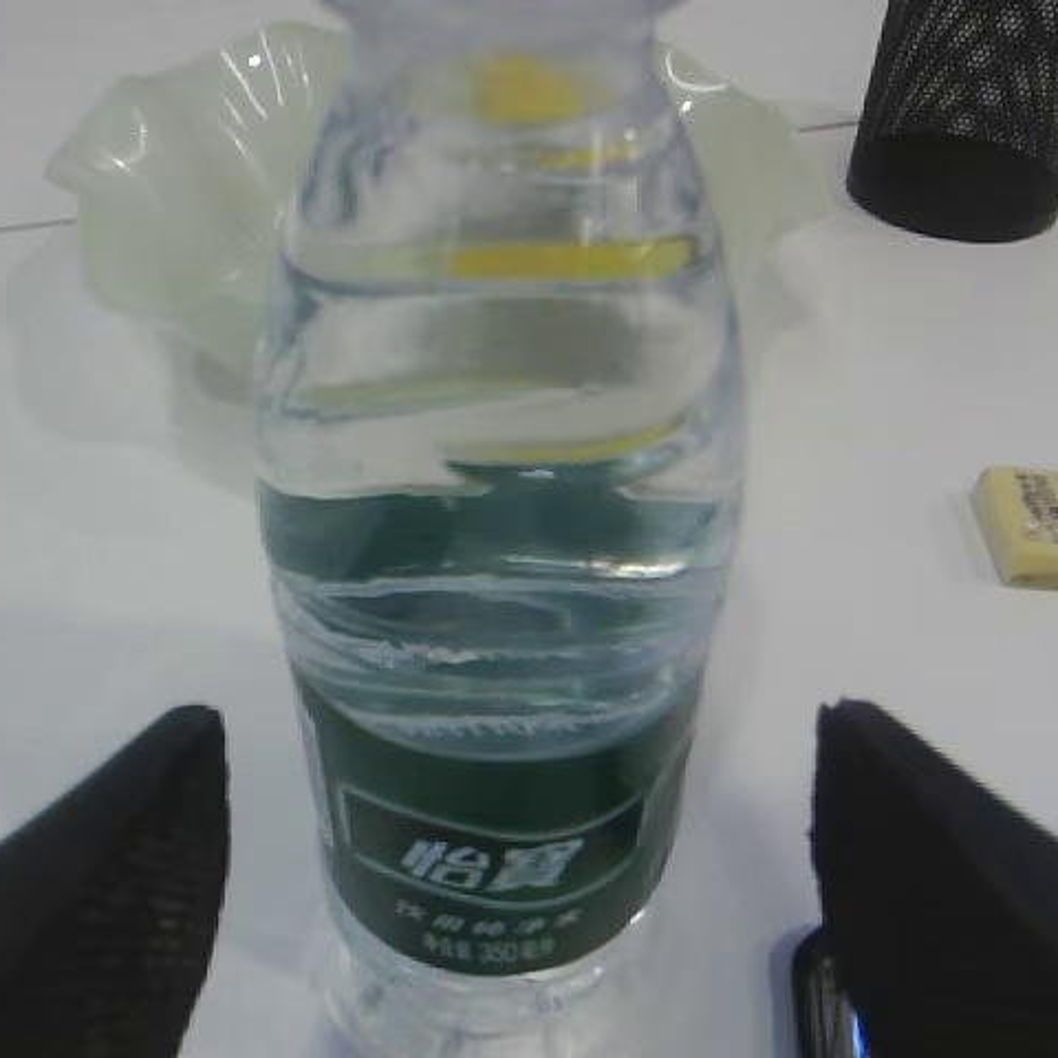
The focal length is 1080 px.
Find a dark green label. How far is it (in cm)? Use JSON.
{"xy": [492, 869], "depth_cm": 14.1}
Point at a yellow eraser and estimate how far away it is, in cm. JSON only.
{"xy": [1037, 523], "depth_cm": 26.4}
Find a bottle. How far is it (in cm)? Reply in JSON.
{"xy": [497, 380], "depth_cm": 29.0}
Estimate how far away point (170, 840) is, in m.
0.101
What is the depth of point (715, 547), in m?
0.269
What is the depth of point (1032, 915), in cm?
7.7
